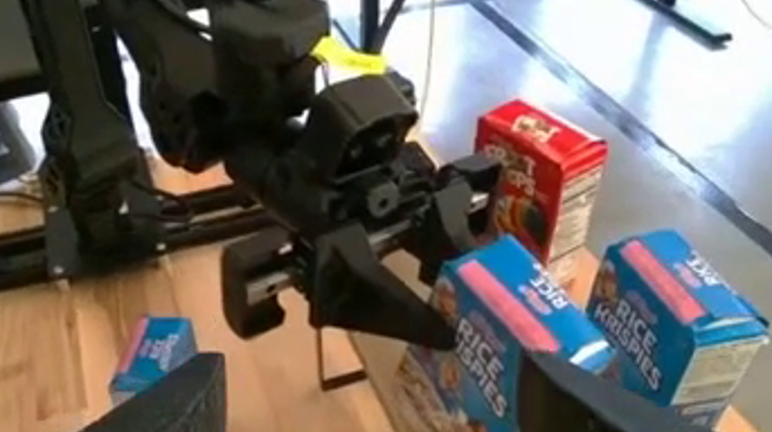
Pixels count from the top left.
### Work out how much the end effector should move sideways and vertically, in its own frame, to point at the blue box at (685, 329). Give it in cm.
Go 16 cm to the right and 9 cm down.

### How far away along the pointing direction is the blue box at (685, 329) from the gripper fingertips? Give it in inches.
That'd be 8 in.

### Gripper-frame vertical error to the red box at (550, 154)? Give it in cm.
The gripper's vertical error to the red box at (550, 154), expressed in its own frame, is 4 cm down.

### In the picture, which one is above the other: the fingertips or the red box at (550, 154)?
In the picture, the red box at (550, 154) is above the fingertips.

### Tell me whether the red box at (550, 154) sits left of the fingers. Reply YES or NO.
NO

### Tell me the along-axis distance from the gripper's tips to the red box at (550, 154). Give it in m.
Looks like 0.35 m.

